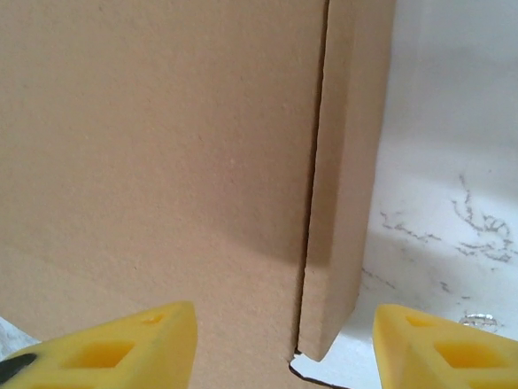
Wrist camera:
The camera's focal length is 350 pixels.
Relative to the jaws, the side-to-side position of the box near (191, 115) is three centimetres to the left.
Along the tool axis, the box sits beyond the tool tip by five centimetres.
